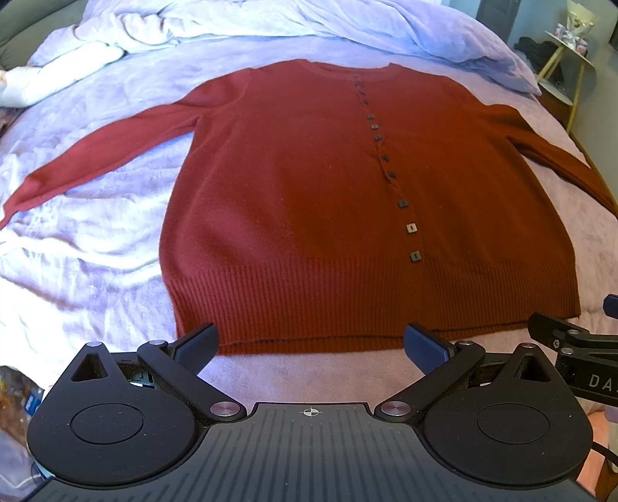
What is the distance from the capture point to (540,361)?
0.068m

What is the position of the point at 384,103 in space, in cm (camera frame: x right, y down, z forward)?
(11.8, -24.0, 40.1)

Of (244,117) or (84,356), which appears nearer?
(84,356)

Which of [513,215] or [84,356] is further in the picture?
[513,215]

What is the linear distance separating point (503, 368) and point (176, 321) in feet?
0.771

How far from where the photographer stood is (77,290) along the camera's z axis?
0.245 m

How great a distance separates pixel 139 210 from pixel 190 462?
0.318m

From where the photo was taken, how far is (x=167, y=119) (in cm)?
37.3

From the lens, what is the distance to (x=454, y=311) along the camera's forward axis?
0.222 meters

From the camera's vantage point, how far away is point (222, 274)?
0.225m

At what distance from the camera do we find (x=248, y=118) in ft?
1.147

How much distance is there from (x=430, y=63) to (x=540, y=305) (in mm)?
629

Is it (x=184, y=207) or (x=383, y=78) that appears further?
(x=383, y=78)

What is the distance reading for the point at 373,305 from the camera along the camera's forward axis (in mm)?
221

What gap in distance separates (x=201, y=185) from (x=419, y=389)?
0.265 m

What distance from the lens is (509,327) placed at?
0.722ft

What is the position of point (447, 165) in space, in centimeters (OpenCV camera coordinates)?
(16.6, -10.9, 31.0)
